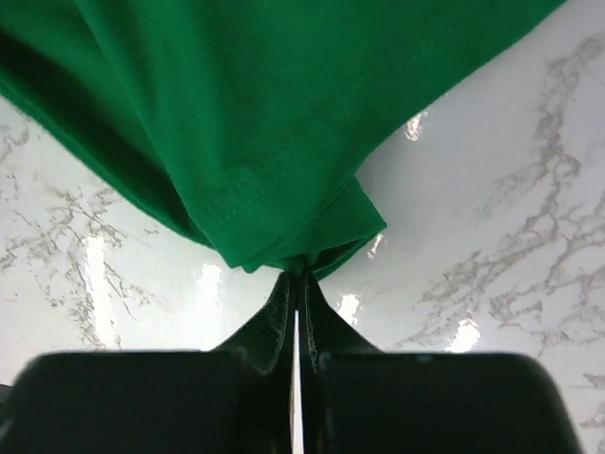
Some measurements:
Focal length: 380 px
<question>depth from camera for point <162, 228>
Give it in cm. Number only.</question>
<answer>15.0</answer>
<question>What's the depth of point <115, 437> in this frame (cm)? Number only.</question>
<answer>3.0</answer>
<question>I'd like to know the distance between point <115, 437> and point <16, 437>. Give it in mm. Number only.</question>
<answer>8</answer>
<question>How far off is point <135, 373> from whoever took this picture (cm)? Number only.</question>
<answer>3.3</answer>
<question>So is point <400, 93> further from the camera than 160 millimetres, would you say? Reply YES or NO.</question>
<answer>NO</answer>
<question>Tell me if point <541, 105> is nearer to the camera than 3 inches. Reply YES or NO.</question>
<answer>NO</answer>
